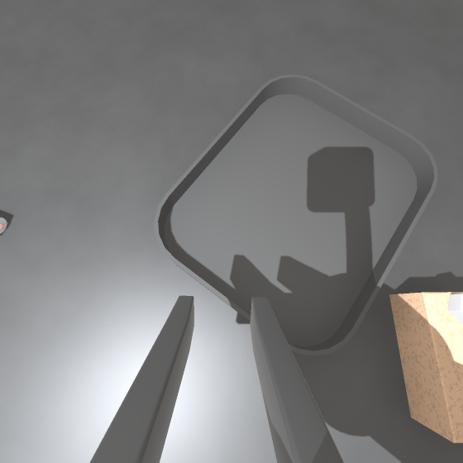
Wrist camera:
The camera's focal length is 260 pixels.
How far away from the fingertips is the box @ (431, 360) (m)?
0.154 metres

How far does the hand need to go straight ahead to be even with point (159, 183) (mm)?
138 millimetres

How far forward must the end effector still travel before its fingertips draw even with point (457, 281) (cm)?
8.8 centimetres

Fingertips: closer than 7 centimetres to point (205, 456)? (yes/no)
no

